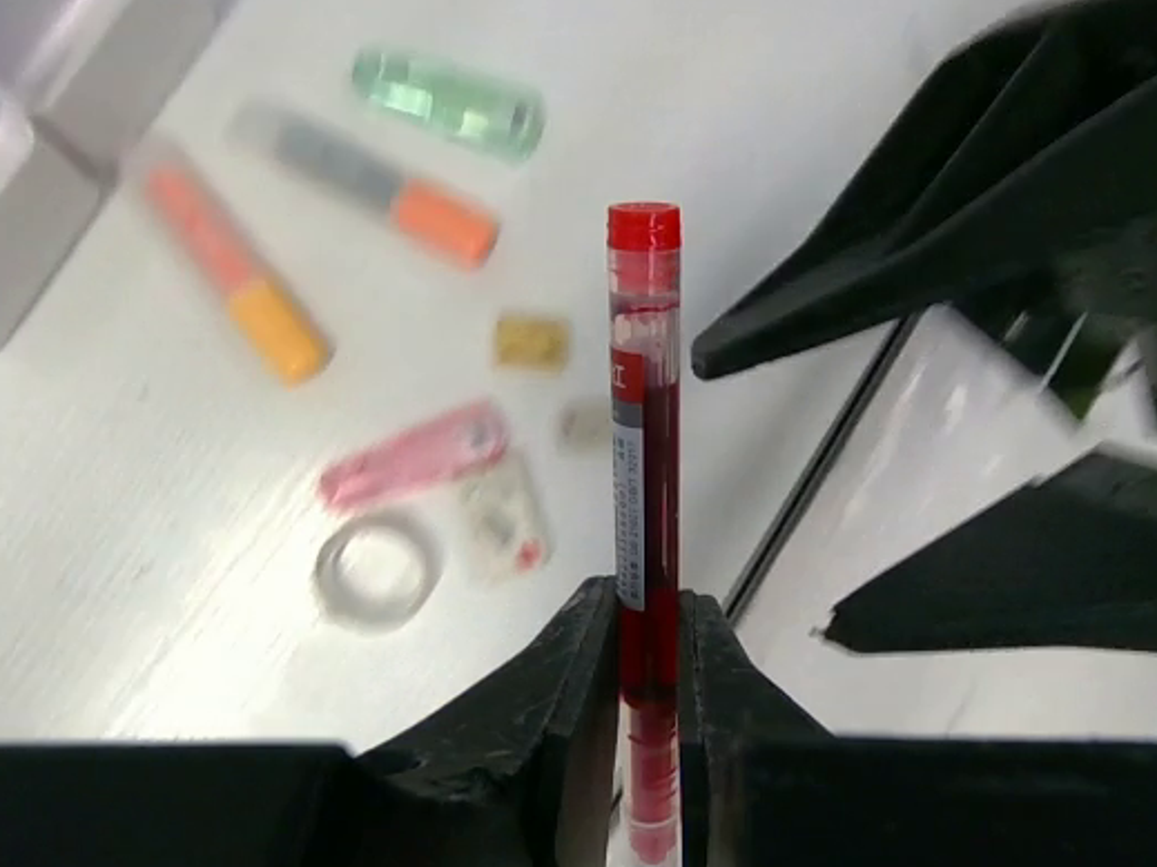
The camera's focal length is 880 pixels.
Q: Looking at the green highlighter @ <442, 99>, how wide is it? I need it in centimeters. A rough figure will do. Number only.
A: 3
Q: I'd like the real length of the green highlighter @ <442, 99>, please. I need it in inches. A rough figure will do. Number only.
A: 3
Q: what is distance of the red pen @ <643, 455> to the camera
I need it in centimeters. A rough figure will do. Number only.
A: 12
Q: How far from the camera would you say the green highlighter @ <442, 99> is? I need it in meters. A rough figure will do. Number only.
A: 0.40
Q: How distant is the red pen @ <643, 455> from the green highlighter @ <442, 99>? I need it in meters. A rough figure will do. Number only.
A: 0.35
